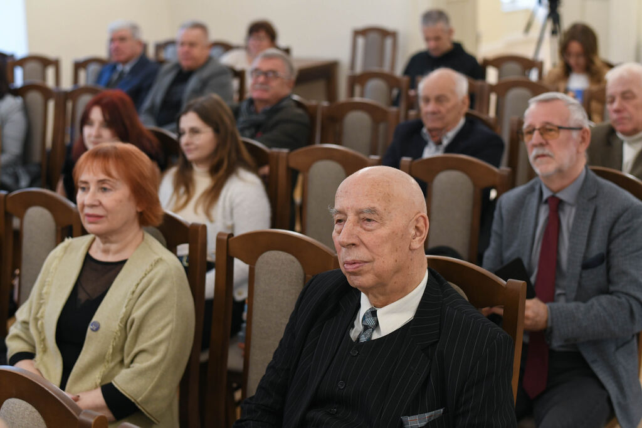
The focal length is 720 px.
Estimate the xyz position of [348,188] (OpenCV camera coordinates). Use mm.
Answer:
(55, -50, 1409)

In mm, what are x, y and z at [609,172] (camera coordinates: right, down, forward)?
(882, -129, 2197)

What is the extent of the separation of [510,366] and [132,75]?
4098mm

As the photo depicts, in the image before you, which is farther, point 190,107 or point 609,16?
point 609,16

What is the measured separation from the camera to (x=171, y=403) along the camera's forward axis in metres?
1.92

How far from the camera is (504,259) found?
7.02 ft

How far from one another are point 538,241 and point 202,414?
1209mm

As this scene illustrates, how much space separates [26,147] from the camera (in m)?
4.10

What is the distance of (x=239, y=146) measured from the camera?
2.75 m

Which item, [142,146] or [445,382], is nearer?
[445,382]

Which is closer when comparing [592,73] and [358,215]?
[358,215]

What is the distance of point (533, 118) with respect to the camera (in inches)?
84.0

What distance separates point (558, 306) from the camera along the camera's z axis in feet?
6.09

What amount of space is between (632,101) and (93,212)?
200cm

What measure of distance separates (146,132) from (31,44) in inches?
148

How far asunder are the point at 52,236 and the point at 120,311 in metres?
0.54

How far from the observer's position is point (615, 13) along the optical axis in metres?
6.40

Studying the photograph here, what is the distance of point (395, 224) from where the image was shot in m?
1.36

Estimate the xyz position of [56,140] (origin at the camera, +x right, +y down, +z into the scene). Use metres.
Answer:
(-1.52, -0.42, 4.12)

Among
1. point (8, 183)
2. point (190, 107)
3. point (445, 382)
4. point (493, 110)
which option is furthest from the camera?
point (493, 110)

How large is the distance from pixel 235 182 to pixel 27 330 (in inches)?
36.2

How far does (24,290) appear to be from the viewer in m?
2.33

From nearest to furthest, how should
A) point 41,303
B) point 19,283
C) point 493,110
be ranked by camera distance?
point 41,303 → point 19,283 → point 493,110
